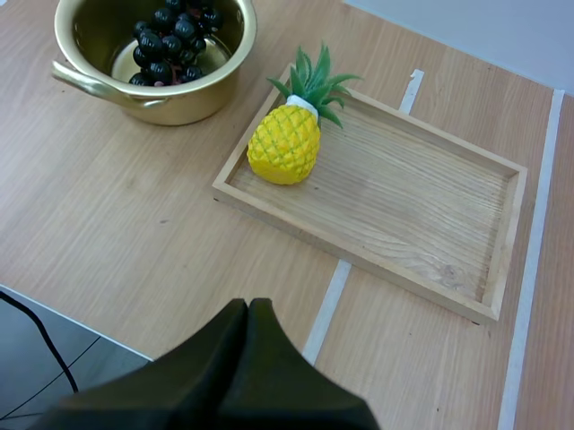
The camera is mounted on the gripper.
The camera sees the spot at pixel column 144, row 178 at a depth of 32.0 centimeters.
Judging by eye, the uncovered gold pot @ column 178, row 100 is 29.5 centimeters from the camera.
The wooden tray @ column 404, row 215 is at a depth of 32.5 centimeters.
The distance between the camera and the spot at pixel column 107, row 17 comes out to 33.2 centimeters.
Relative to the camera, the spot at pixel column 192, row 99 sits at a depth of 30.1 centimeters.
Between the spot at pixel column 184, row 316 and the spot at pixel column 344, row 184, the object deeper in the scene is the spot at pixel column 344, row 184.
As for the spot at pixel column 156, row 39 and the spot at pixel column 263, row 50, the farther away is the spot at pixel column 263, row 50.
